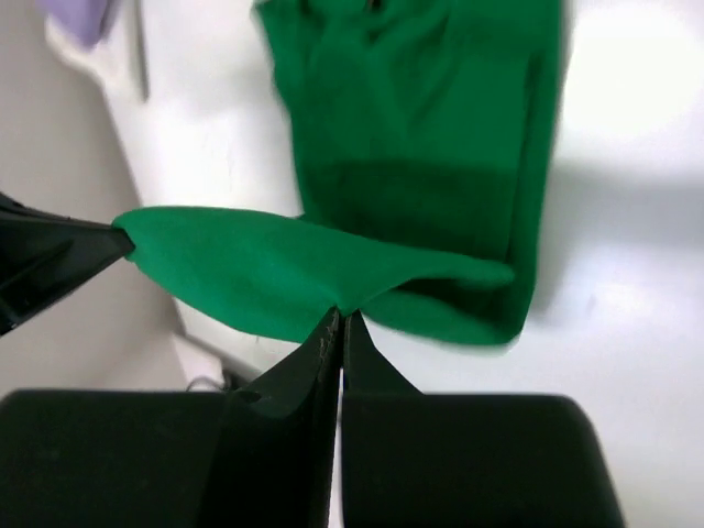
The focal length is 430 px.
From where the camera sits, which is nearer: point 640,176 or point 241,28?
point 640,176

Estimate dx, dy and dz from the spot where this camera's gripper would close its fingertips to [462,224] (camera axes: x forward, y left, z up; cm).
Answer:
(12.5, -7.0, 4.2)

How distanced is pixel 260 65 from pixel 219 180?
0.539 feet

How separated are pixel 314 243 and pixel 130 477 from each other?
0.172 meters

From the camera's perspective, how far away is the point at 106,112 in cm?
70.1

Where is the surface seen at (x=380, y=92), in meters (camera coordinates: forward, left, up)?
(0.283, -0.012, 0.110)

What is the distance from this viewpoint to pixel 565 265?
251mm

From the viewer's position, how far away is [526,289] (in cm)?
26.0

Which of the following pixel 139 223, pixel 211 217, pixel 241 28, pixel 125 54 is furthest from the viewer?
pixel 125 54

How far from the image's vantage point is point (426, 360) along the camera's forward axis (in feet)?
1.194

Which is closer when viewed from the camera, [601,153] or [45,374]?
[601,153]

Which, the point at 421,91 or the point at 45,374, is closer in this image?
the point at 421,91

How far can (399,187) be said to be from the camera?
299 mm

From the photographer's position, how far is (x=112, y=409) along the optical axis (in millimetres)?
33

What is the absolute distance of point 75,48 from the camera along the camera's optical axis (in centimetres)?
55.0

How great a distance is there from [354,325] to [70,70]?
766 millimetres

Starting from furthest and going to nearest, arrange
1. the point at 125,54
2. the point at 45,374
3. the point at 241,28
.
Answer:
the point at 45,374
the point at 125,54
the point at 241,28

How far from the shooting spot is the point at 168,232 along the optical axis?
24.1 cm

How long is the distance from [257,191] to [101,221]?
1.383ft

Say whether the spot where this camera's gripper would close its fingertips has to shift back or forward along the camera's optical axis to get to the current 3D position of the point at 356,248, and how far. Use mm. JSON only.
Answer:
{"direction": "forward", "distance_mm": 49}

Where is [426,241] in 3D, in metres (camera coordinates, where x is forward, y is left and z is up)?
(0.295, -0.044, 0.013)

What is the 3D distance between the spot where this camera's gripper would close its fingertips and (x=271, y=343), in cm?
43.5

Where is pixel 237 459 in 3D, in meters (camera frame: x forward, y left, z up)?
(0.038, 0.011, -0.017)

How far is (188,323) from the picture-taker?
0.763m

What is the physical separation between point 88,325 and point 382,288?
2.400 ft

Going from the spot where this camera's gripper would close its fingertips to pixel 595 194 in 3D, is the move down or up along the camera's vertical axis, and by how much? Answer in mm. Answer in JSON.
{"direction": "up", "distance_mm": 54}

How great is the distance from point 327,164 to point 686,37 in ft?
0.751
